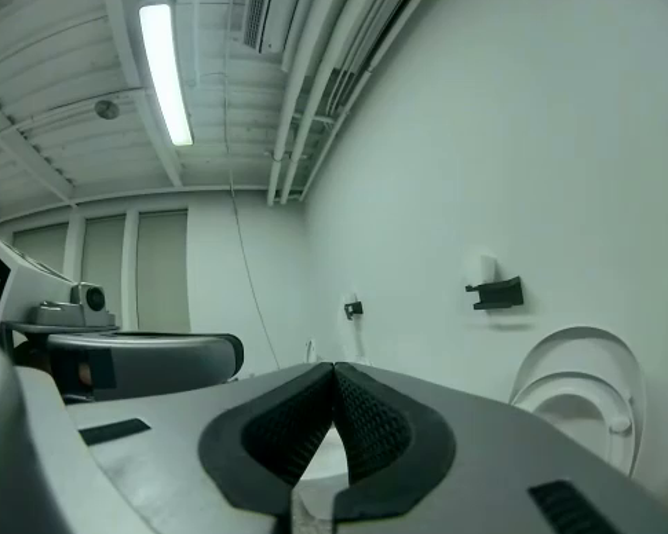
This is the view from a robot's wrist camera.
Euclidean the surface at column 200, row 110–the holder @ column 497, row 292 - 96 inches.
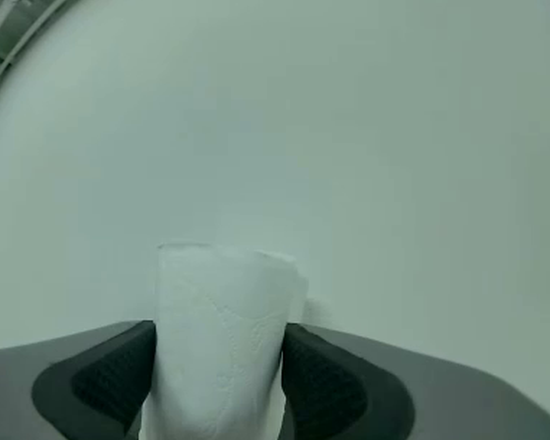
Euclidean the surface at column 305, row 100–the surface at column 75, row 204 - 13 inches.
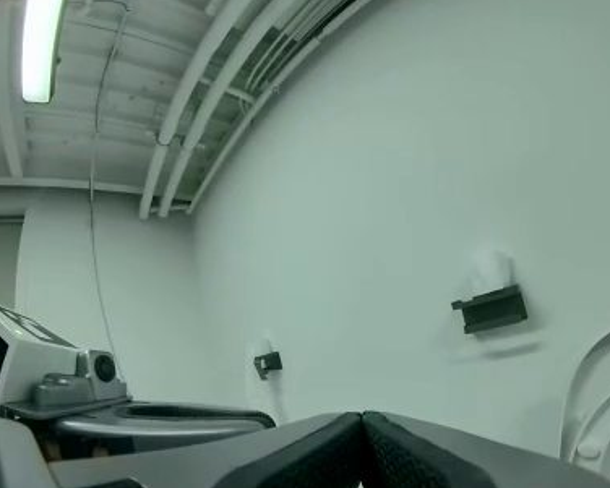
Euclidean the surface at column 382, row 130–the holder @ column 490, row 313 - 29 inches.
